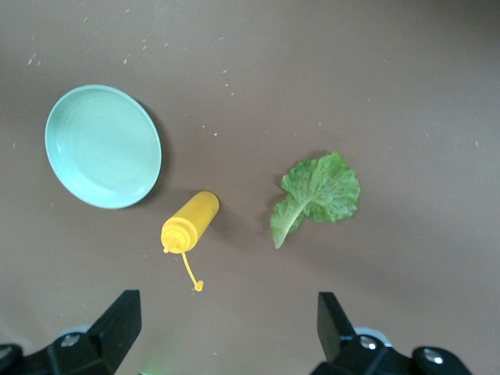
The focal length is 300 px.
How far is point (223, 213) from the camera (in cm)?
51.7
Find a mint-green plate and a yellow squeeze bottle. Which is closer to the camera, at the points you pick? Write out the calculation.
Mint-green plate: at (103, 146), depth ≈ 50.4 cm
Yellow squeeze bottle: at (183, 230), depth ≈ 37.3 cm
Comparison: 37.3 < 50.4
Closer to the camera: yellow squeeze bottle
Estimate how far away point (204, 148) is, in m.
0.490
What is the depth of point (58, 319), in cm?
62.4
